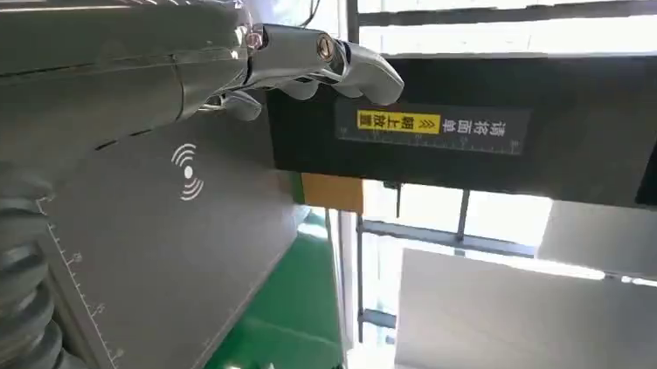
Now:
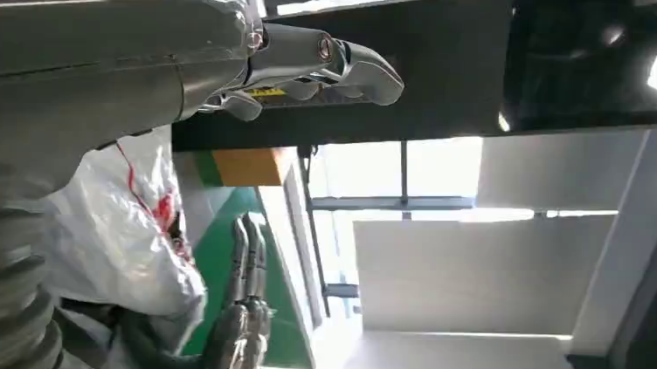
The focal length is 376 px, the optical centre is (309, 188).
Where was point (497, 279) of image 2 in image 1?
[550, 337]
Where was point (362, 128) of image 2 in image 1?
[475, 177]
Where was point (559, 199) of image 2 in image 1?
[636, 266]
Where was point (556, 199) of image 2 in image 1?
[632, 266]
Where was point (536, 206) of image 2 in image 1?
[608, 269]
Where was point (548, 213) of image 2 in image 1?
[622, 278]
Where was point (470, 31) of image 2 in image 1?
[620, 97]
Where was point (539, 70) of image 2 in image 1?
out of view
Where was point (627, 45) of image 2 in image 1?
out of view
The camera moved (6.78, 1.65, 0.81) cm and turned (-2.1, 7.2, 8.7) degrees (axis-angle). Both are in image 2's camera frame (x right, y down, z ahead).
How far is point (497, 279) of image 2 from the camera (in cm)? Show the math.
Match in image 1: (550, 337)
Lens distortion: small
With the camera's turn undone = (550, 337) rotated by (2.1, -7.2, -8.7) degrees = (502, 280)
Shift in x = 502 - 497 = 5 px, too small to triangulate
Depth: about 324.6 cm
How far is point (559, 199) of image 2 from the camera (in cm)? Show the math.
Match in image 1: (636, 266)
Lens distortion: small
With the camera's turn undone = (636, 266) rotated by (2.1, -7.2, -8.7) degrees = (566, 203)
Shift in x = 566 - 559 = 7 px, too small to triangulate
Depth: about 275.2 cm
